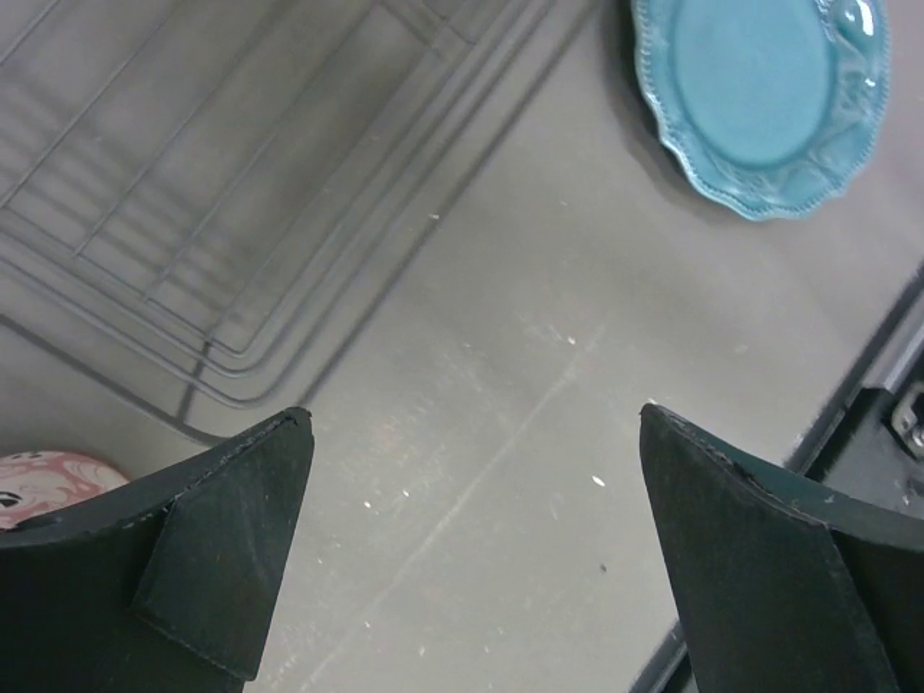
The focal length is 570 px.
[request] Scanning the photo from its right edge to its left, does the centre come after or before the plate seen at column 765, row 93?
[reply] After.
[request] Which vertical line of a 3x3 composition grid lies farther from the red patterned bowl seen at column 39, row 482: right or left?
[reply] Right.
